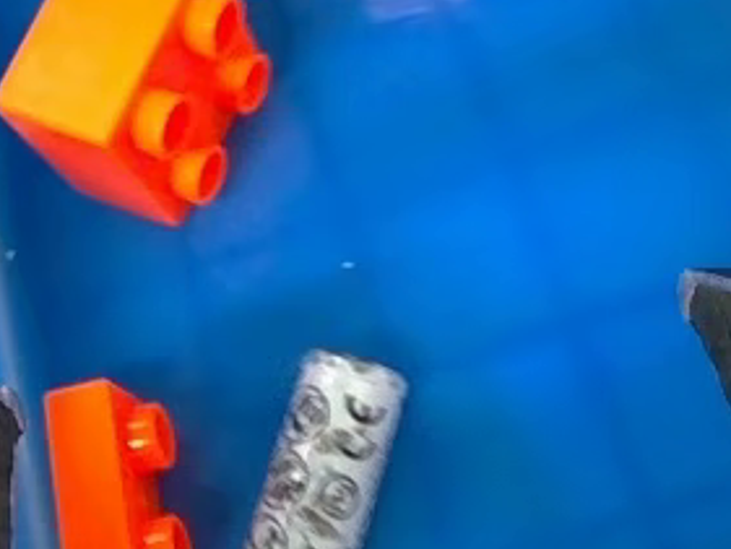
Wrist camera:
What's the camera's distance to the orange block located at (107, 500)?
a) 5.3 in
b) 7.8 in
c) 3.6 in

a)

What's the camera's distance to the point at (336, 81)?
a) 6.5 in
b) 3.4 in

a)

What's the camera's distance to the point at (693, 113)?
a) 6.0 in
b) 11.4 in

a)

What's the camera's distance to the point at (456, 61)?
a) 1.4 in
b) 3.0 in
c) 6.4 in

c)

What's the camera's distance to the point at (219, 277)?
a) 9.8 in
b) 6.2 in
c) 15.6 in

b)

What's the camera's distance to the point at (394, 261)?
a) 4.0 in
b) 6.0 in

b)

